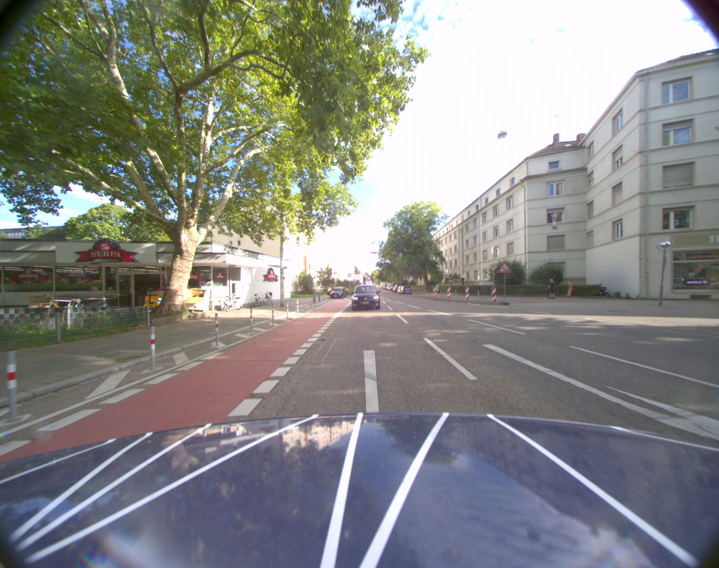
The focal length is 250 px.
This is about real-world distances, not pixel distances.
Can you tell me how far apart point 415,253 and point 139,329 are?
41.1 metres

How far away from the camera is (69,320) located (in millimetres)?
9346

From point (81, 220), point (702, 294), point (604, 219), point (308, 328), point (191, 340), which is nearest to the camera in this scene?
point (191, 340)

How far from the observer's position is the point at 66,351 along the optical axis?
23.1 ft

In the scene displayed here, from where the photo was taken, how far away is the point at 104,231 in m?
40.8

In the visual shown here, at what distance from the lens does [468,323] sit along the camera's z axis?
10.2 m

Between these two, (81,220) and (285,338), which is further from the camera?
(81,220)

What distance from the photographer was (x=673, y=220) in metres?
18.1

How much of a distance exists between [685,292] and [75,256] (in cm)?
3757

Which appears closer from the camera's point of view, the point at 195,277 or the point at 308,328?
the point at 308,328

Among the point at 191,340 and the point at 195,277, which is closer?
the point at 191,340

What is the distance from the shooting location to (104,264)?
12.7 m

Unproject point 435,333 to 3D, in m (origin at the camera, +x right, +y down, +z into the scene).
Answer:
(2.50, 1.58, 8.47)

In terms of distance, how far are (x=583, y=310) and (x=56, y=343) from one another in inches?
887

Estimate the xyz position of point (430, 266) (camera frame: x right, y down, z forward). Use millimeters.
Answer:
(12345, -3626, 44485)

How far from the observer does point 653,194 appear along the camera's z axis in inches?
718

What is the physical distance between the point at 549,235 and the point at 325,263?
45274 millimetres

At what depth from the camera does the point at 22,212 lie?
12.5 meters

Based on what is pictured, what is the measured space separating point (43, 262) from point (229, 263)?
8346mm

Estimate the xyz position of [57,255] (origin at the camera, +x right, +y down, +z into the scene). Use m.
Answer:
(-14.85, -1.52, 12.36)

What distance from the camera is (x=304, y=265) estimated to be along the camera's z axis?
46.8 meters

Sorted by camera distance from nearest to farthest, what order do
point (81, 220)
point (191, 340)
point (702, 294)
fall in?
1. point (191, 340)
2. point (702, 294)
3. point (81, 220)

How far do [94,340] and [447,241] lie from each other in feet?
207
